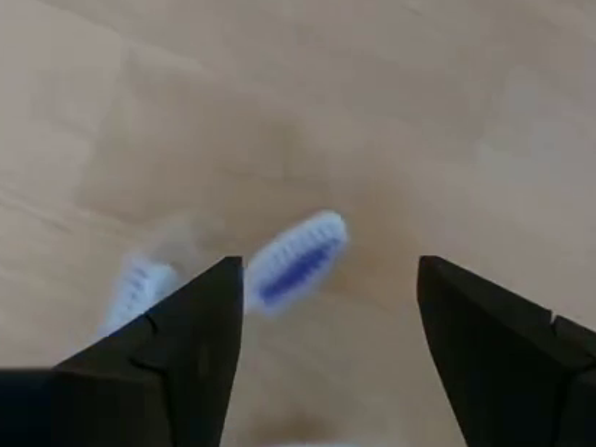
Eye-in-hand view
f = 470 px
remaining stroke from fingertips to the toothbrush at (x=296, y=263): 2.0 centimeters
